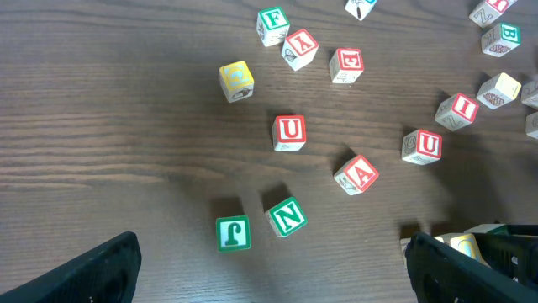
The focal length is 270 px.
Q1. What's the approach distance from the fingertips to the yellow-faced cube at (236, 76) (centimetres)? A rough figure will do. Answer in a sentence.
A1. The approach-axis offset between the TCP and the yellow-faced cube at (236, 76) is 23cm.

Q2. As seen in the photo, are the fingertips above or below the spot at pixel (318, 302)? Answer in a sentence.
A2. In the photo, the fingertips are above the spot at pixel (318, 302).

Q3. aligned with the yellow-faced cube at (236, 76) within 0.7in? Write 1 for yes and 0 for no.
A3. 0

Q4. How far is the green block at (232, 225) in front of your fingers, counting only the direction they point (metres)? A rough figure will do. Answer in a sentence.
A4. The along-axis distance from the fingertips to the green block at (232, 225) works out to 0.13m.

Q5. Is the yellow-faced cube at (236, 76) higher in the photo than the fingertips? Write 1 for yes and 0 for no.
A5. 1.

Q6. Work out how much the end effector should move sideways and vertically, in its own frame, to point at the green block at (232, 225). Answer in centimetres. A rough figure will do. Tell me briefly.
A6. The gripper should go 4cm left and 10cm down.

